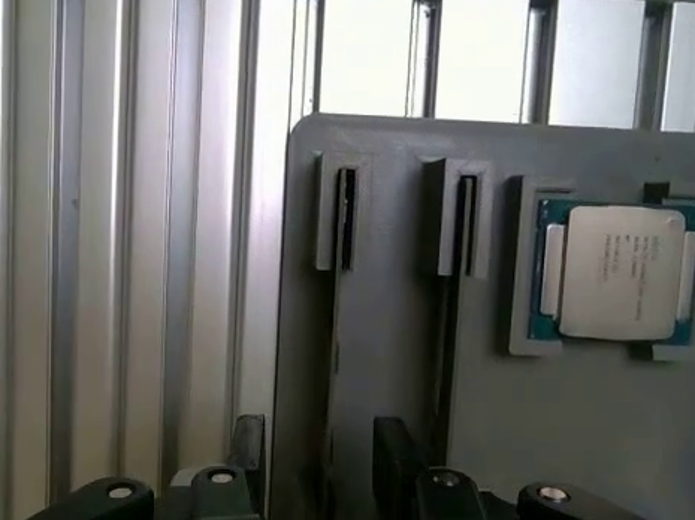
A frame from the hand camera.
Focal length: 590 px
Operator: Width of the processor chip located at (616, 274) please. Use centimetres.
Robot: ~3.9 cm
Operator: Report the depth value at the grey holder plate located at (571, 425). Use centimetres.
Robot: ~20.1 cm
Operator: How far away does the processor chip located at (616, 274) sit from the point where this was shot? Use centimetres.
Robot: ~18.3 cm
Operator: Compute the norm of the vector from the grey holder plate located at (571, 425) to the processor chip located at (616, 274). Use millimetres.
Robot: ~55 mm
